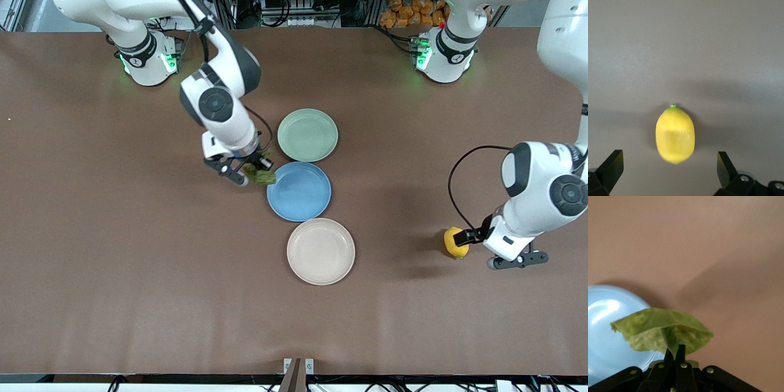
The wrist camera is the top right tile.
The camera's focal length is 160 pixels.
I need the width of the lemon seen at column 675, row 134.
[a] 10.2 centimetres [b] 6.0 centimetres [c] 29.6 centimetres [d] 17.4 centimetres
[b] 6.0 centimetres
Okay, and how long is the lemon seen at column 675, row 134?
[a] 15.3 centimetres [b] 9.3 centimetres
[b] 9.3 centimetres
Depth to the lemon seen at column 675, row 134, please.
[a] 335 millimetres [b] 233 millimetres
[b] 233 millimetres
